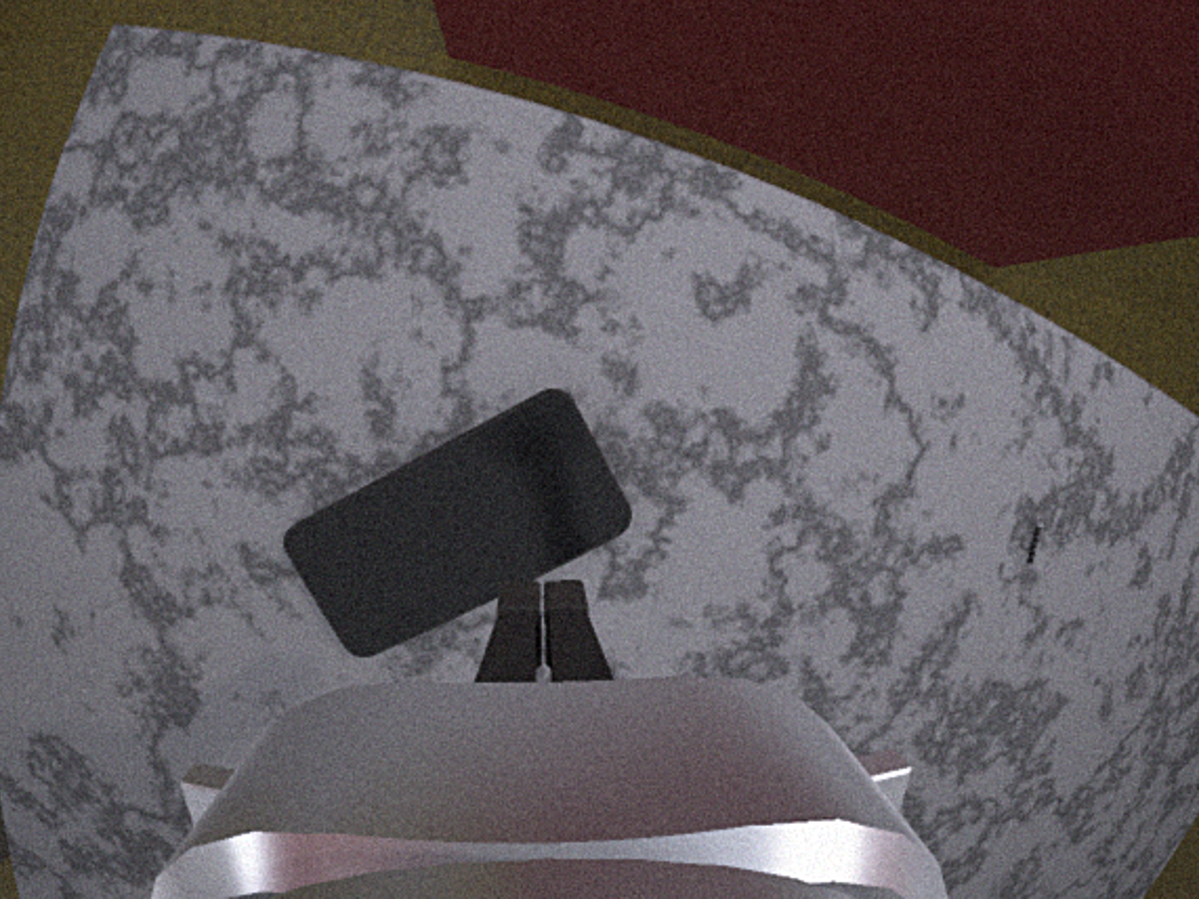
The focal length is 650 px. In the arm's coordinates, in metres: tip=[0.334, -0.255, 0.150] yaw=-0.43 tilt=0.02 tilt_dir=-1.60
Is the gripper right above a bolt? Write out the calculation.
Bolt: at (1034, 542)
Where the gripper would land: (537, 499)
Error right in the picture ≈ 0.267 m
Error up in the picture ≈ -0.043 m
Picture right, in the arm's axes = (cos(yaw), sin(yaw)) = (cos(-0.43), sin(-0.43)) = (0.909, -0.417)
Picture up, in the arm's axes = (-sin(yaw), cos(yaw)) = (0.417, 0.909)
Move = error right * picture right + error up * picture up = 0.267 * (0.909, -0.417) + (-0.043) * (0.417, 0.909) = (0.225, -0.150) m
New position = tip + move = (0.334, -0.255) + (0.225, -0.150) = (0.559, -0.405) m
Distance to move = sqrt(0.225^2 + (-0.150)^2) = 0.270 m
Lined up (within 0.02 m)? 0.270 >= 0.02, so no
